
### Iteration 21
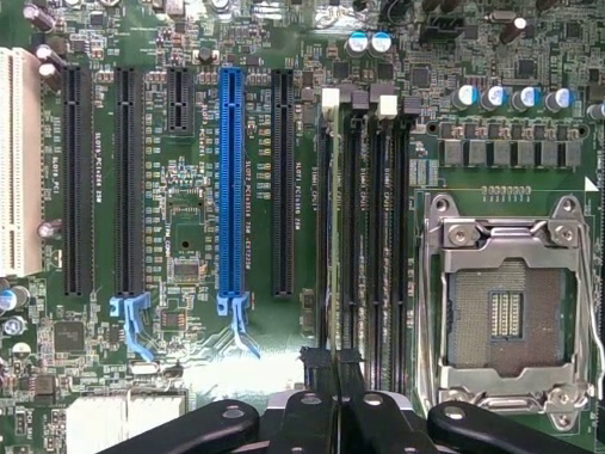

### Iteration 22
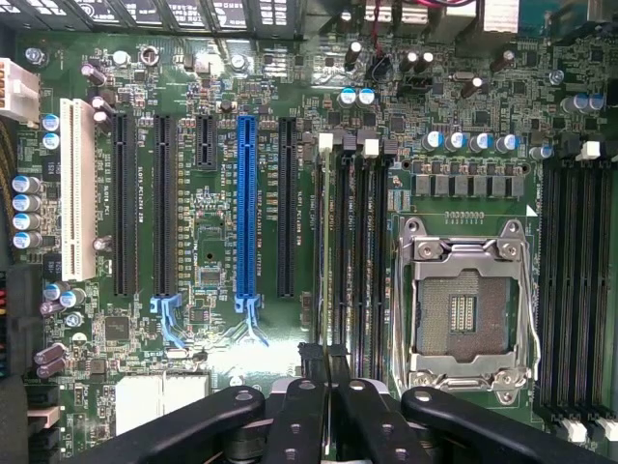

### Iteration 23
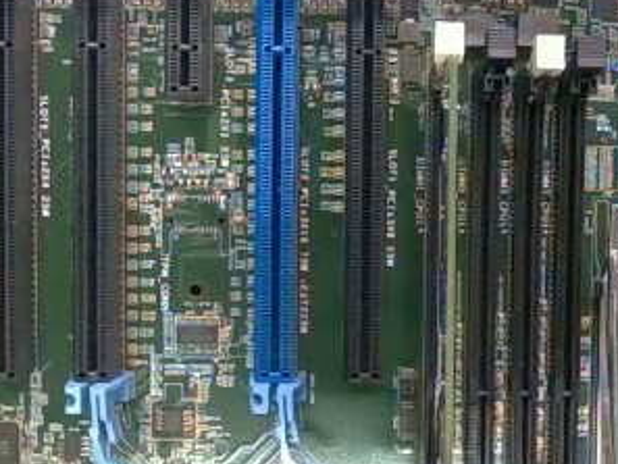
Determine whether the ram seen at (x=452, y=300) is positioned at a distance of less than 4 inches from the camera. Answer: No
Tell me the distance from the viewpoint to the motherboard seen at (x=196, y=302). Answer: 7.9 inches
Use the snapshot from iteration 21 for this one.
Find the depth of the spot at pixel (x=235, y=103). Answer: 7.3 inches
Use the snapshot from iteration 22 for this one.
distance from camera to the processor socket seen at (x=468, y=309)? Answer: 8.1 inches
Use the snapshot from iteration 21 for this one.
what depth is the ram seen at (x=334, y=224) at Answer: 7.4 inches
